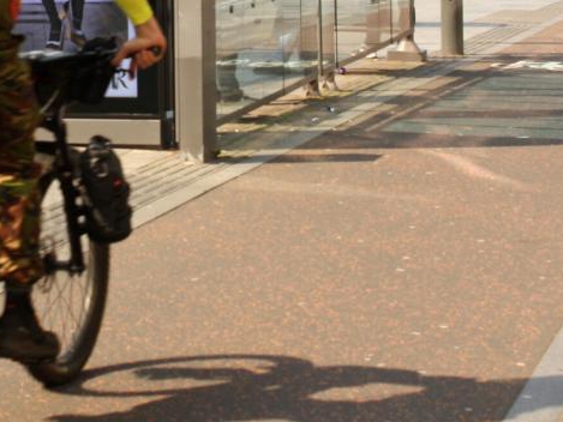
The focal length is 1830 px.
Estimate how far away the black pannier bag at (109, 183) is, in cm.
530.5
